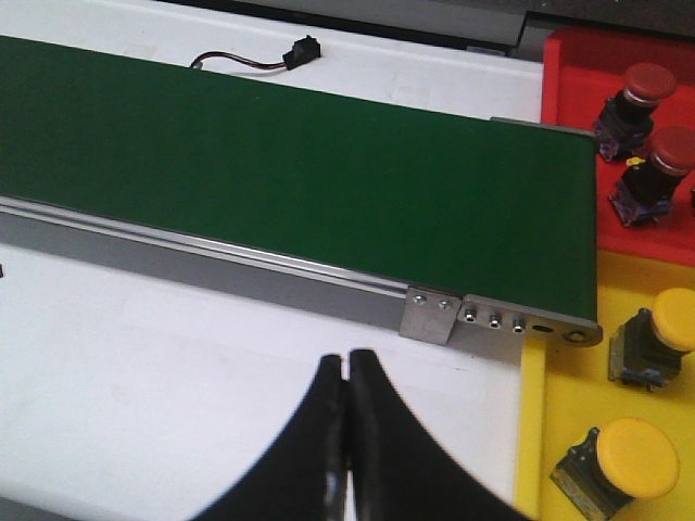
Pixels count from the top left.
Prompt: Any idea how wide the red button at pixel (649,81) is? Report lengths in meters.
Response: roughly 0.036 meters

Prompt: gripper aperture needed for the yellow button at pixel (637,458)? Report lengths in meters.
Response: roughly 0.038 meters

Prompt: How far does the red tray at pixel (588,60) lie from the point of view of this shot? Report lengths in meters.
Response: roughly 0.520 meters

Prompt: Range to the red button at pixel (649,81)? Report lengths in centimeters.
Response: roughly 40.5 centimeters

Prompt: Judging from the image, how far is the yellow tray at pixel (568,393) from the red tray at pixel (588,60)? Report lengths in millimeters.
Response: roughly 335 millimeters

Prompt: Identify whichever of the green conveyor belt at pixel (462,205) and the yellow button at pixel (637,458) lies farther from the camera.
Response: the green conveyor belt

